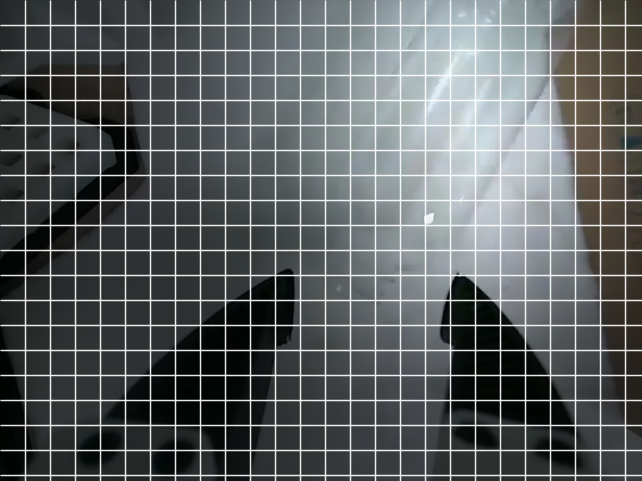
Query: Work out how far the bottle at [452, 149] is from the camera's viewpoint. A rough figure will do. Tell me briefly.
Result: About 17 cm from the camera.
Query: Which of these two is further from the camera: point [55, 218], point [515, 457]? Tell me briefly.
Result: The farther one is point [55, 218].
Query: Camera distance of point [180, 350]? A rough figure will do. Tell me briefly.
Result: Depth: 10 cm.
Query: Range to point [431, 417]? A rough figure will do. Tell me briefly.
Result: Depth: 16 cm.
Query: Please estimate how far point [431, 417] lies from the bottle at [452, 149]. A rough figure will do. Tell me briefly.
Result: It comes to 10 cm.
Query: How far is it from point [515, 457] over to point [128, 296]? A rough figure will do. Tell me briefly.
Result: It's about 13 cm.
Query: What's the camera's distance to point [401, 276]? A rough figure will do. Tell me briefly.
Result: 16 cm or so.
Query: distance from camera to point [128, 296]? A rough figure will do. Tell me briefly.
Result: The camera is 15 cm from point [128, 296].
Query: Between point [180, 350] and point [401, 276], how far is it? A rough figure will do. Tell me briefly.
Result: It's about 9 cm.
